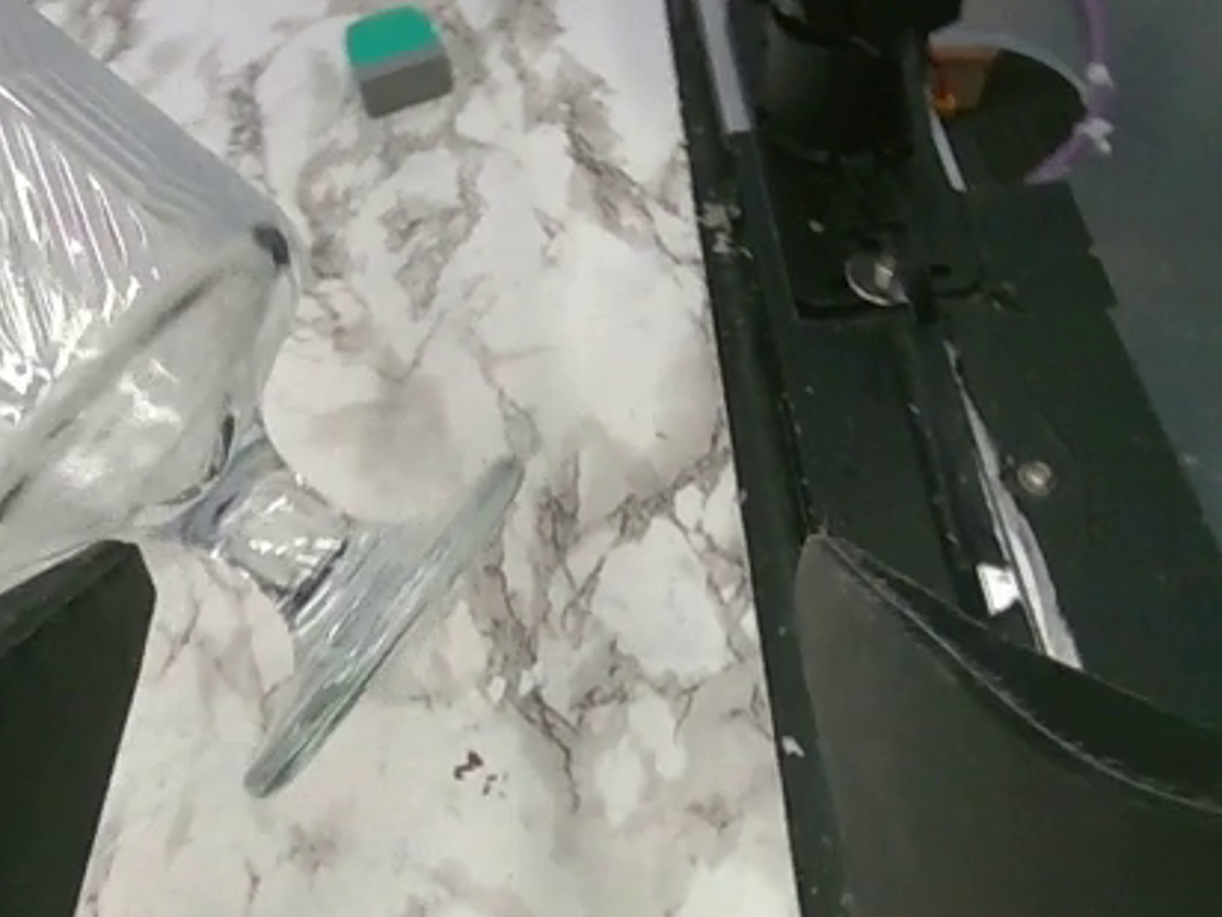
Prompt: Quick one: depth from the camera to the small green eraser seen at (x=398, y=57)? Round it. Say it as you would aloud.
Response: fifty-four centimetres

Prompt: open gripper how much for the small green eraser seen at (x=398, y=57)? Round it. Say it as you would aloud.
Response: four centimetres

